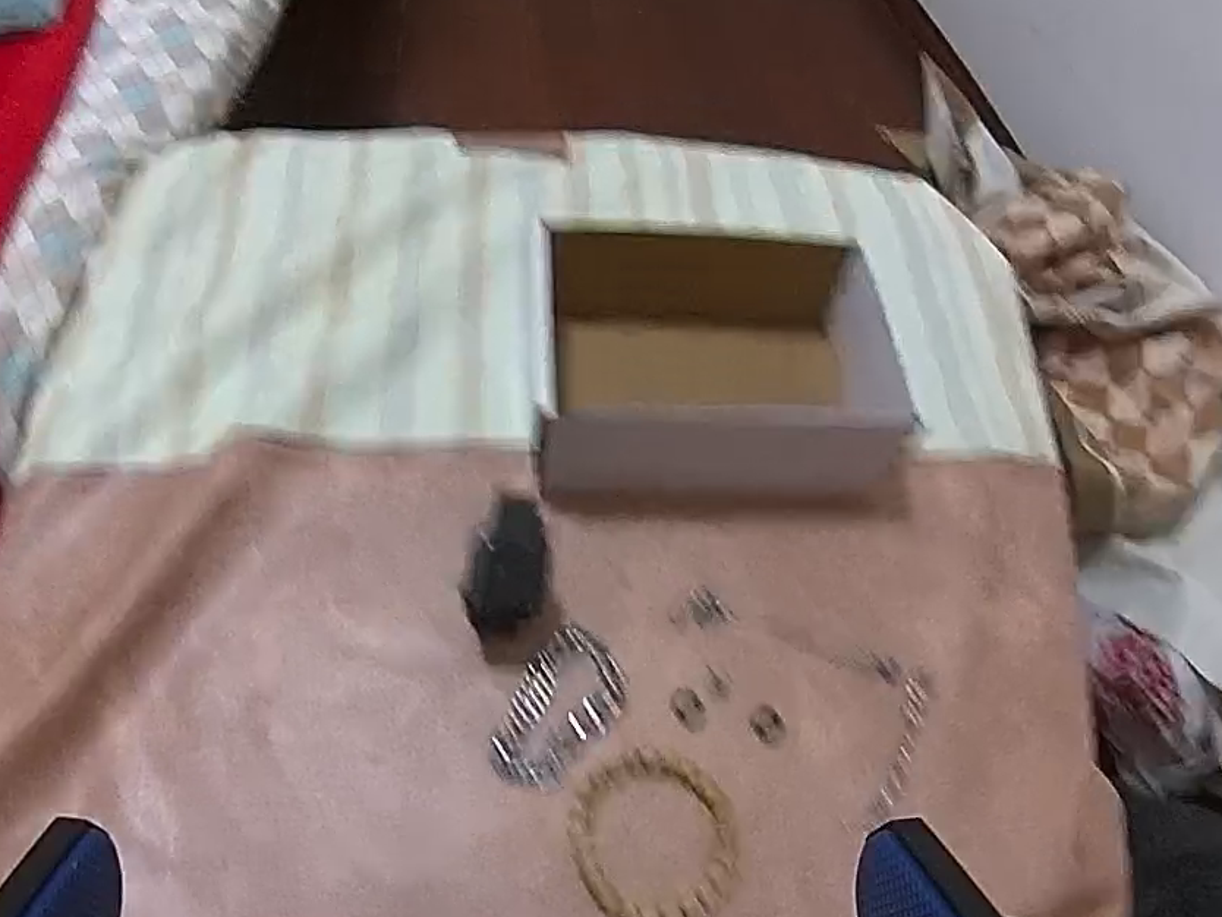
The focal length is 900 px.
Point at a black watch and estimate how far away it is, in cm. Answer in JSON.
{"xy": [510, 573], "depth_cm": 37.2}
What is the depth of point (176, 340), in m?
0.481
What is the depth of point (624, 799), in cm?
37.4
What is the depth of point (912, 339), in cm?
48.7
